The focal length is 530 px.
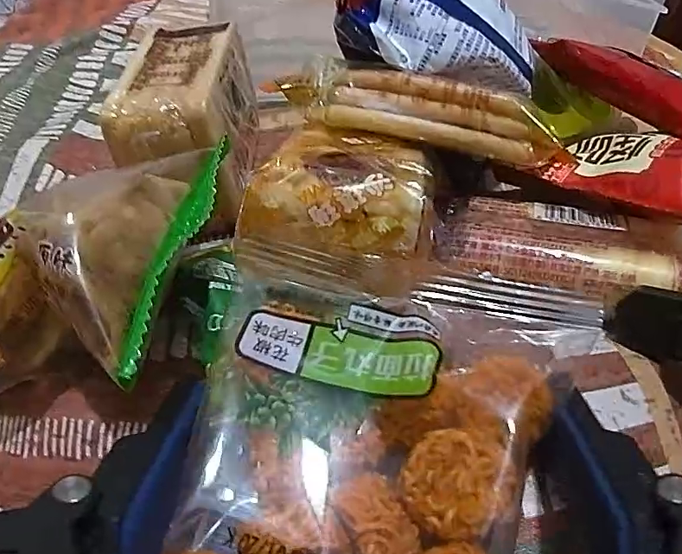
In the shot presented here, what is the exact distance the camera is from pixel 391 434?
0.302ft

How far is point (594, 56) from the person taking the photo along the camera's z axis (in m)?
0.19

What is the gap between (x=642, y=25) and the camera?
25.0 cm

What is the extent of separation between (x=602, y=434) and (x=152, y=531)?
0.08 metres

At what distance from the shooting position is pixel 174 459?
8.8cm

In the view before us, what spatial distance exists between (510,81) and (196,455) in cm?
17.3

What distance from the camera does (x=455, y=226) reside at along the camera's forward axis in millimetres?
161

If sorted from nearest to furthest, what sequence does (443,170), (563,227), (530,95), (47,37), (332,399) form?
(332,399) → (563,227) → (443,170) → (530,95) → (47,37)

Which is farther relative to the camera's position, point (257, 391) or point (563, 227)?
point (563, 227)

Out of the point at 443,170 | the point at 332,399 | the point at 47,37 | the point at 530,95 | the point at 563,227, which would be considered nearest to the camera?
the point at 332,399

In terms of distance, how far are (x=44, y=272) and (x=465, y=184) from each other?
0.14m

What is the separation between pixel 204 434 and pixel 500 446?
55 millimetres

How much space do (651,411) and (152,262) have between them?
13.2 cm

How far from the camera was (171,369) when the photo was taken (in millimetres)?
148

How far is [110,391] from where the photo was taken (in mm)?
143

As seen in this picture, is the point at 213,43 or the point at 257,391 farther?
the point at 213,43

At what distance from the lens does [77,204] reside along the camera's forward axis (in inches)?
4.76

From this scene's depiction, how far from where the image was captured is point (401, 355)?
101 mm

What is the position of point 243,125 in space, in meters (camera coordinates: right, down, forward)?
(-0.038, -0.057, 0.195)

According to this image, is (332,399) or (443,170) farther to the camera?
(443,170)

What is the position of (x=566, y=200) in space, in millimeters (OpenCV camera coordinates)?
(78, -26, 171)

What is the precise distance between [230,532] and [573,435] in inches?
2.52

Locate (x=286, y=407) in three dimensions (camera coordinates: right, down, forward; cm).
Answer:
(-1.0, 2.4, 9.7)
